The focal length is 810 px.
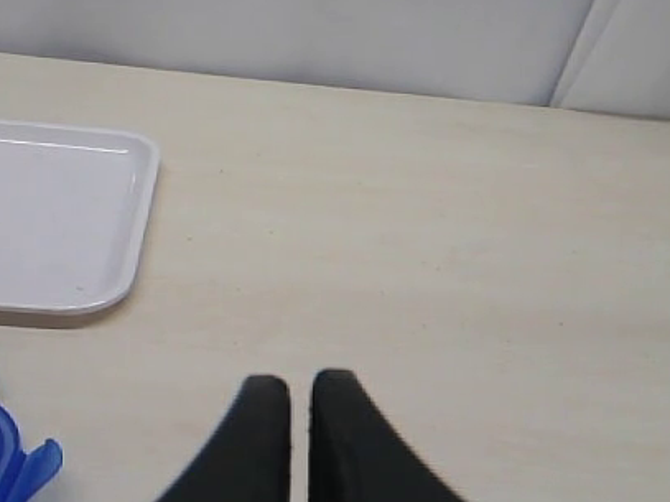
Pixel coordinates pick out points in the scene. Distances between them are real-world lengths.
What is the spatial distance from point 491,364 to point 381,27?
36.7 cm

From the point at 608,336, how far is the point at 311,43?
367mm

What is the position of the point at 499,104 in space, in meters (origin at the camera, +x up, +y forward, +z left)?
(0.130, 0.733, -0.145)

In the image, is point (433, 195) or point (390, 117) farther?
point (390, 117)

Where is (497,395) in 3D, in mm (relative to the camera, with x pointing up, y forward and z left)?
(-73, 420, -82)

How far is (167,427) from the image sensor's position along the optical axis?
0.36 metres

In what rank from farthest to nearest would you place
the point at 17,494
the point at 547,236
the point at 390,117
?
the point at 390,117
the point at 547,236
the point at 17,494

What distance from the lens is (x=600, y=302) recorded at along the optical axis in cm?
50.3

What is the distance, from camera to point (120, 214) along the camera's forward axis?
0.50 m

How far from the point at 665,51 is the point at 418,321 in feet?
1.32

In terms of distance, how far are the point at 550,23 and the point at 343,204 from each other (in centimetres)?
29.2

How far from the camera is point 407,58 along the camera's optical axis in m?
0.72

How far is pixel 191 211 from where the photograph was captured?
20.18 inches

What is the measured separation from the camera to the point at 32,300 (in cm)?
41.8

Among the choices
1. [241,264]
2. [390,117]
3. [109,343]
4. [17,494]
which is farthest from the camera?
[390,117]

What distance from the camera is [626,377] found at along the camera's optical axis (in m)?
0.45

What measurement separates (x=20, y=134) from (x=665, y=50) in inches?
20.81

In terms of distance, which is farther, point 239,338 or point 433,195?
point 433,195

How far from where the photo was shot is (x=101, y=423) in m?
0.36

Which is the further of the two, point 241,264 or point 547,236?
point 547,236

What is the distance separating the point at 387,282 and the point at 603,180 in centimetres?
24.3

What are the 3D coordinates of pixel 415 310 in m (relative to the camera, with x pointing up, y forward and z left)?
(-0.034, 0.466, -0.046)

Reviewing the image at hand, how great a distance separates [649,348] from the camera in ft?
1.56
